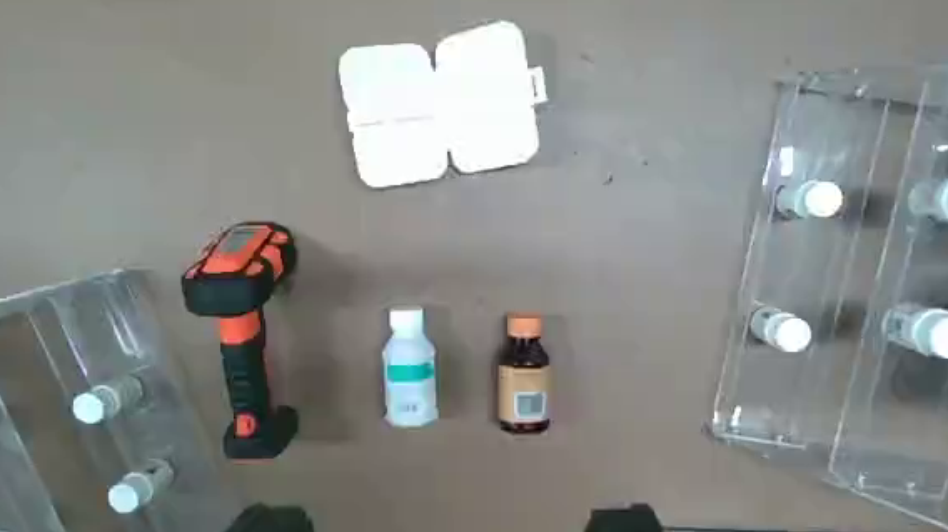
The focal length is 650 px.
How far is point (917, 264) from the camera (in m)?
0.544
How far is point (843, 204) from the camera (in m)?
0.540
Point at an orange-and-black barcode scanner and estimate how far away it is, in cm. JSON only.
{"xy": [241, 331], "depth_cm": 50.7}
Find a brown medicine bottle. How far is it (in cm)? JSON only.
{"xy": [521, 376], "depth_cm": 53.7}
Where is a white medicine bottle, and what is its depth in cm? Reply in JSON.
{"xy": [408, 366], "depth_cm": 53.8}
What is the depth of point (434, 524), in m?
0.606
